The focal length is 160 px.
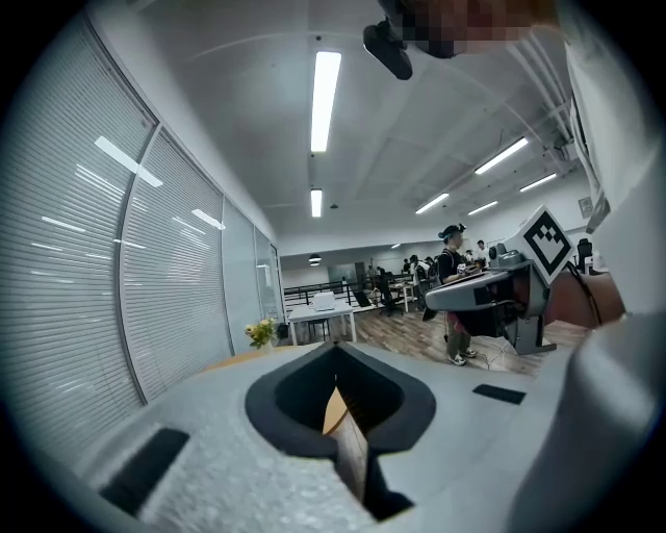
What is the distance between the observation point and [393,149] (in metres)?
2.68

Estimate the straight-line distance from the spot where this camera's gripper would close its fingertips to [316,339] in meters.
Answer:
3.36

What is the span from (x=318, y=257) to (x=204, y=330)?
431.9 centimetres

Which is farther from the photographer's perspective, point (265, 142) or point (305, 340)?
point (305, 340)

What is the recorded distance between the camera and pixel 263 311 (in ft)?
8.82

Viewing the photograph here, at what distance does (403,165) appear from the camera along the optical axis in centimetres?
315.8

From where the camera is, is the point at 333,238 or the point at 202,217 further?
the point at 333,238

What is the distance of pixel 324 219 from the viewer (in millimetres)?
4773

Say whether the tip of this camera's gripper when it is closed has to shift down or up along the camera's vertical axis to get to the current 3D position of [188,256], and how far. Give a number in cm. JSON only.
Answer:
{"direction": "up", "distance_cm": 13.1}

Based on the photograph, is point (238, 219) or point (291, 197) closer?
point (238, 219)

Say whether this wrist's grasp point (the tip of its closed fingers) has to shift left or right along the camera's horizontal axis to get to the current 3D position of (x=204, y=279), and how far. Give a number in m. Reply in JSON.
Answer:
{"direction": "left", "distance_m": 1.149}

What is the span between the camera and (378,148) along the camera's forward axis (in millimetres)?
2657

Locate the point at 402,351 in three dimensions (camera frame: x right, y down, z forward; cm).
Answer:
(102.8, 127.5, 208.0)

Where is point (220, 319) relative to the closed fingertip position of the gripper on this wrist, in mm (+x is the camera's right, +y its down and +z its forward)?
(-1119, 464, 1196)

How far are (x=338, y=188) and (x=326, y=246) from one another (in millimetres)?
1722

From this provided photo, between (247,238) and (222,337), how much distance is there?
5.052 ft

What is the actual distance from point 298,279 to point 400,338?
3729mm

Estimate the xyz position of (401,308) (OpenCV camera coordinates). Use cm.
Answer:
(194.1, 121.5, 422.9)

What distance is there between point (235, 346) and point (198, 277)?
0.90 m

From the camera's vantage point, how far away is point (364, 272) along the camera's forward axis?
5361 millimetres

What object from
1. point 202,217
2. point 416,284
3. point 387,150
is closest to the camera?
point 202,217

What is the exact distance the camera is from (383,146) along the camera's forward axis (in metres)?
2.59

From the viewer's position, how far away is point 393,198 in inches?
184.74

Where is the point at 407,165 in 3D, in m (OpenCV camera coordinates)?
(1.755, -2.415, 3.157)

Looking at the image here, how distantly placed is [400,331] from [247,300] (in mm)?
2776

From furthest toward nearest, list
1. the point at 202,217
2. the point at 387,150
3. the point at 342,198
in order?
the point at 342,198, the point at 387,150, the point at 202,217

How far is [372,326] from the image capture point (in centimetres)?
346.1
